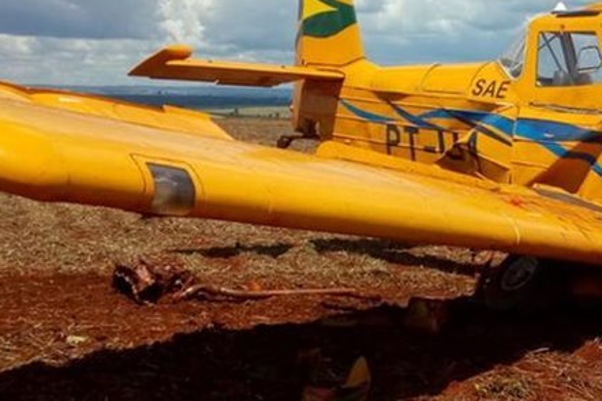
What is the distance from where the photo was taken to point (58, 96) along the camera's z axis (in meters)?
7.49

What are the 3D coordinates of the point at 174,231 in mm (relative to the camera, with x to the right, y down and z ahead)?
(-1750, 423, 13054)

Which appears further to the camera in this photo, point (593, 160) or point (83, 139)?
point (593, 160)

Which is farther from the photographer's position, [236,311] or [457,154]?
[457,154]

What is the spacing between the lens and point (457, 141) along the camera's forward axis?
976 cm

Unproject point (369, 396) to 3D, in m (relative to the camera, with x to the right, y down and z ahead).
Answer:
(0.44, 1.24, 5.77)

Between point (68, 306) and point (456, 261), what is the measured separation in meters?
5.02

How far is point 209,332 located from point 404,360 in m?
1.63

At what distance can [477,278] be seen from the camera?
10139 mm

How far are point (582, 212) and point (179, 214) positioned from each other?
13.4 ft

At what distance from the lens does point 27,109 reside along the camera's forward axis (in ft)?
17.9

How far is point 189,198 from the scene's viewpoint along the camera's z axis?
14.7 ft

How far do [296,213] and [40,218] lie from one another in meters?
10.0

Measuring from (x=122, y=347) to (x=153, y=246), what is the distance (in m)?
4.93

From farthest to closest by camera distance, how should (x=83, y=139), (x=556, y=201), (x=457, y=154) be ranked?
1. (x=457, y=154)
2. (x=556, y=201)
3. (x=83, y=139)

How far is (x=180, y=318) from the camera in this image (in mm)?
7705

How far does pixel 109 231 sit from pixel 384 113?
432cm

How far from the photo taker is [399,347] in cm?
686

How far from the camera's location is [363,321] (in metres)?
7.47

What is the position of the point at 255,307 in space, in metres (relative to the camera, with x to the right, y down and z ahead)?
(-0.38, 0.94, 8.14)

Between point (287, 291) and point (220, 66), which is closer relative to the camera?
point (287, 291)

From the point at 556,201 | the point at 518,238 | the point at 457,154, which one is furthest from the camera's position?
the point at 457,154

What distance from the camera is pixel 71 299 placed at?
8.40m
